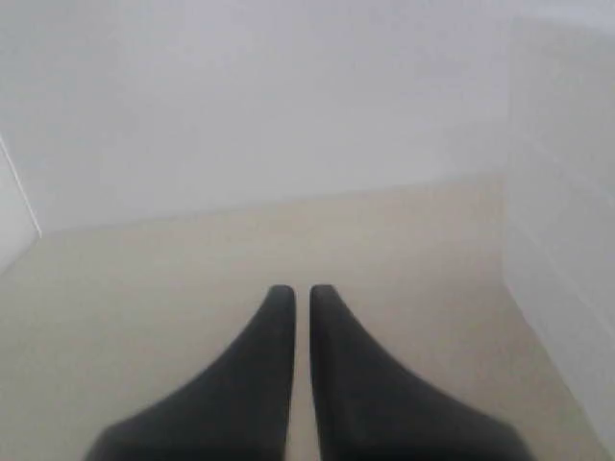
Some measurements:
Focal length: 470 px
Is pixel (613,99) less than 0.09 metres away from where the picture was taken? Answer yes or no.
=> No
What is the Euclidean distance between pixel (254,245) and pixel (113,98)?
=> 0.20 metres
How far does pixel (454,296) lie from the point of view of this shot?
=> 0.34 metres
